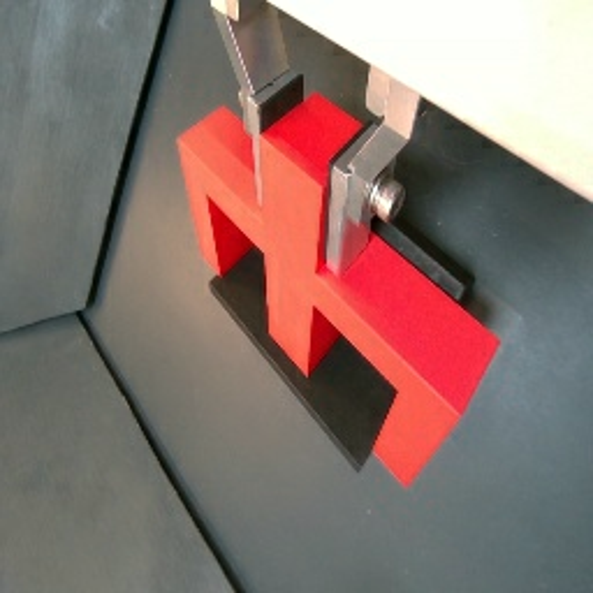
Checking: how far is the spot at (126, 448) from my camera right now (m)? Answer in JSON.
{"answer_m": 0.312}
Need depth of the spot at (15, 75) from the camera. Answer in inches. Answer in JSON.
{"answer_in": 10.9}
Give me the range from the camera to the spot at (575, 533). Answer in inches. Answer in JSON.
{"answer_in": 6.4}
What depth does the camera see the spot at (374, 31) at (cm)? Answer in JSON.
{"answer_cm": 7.8}
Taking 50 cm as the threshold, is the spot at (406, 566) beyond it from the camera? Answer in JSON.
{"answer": false}
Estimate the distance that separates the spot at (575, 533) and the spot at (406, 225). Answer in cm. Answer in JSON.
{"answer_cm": 13.0}
